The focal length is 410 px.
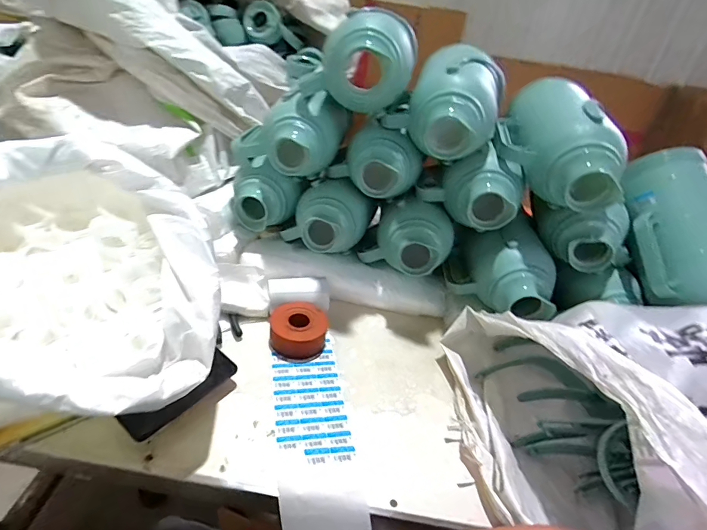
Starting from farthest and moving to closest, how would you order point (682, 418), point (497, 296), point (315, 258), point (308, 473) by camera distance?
point (315, 258) → point (497, 296) → point (308, 473) → point (682, 418)

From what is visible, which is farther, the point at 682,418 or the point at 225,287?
the point at 225,287

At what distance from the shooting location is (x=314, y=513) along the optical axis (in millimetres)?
499

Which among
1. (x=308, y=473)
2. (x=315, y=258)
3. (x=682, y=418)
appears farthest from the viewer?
(x=315, y=258)

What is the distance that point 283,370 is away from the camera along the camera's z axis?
662mm

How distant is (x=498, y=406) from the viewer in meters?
0.66

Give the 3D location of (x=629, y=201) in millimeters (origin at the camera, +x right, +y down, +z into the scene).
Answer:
(507, -117, 766)

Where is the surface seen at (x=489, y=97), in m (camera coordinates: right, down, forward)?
(0.223, -0.276, 0.678)

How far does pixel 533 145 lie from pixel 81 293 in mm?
762

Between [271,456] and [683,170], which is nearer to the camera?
[271,456]

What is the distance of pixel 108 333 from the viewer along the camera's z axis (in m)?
0.52

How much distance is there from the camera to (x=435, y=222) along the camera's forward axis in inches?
30.27

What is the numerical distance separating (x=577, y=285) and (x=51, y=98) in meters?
1.09

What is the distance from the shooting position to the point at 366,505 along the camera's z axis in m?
0.50

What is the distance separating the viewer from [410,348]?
74.2 cm

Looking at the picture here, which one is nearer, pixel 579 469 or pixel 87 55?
pixel 579 469

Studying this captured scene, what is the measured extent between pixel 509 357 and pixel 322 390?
14.33 inches

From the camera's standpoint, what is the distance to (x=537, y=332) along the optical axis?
0.55m

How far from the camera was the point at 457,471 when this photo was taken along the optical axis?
0.57 m

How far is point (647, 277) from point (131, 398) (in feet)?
2.72

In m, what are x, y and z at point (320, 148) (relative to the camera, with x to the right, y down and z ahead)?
(-0.060, -0.210, 0.733)

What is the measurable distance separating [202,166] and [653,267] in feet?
2.97

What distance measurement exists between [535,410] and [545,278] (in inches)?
8.84
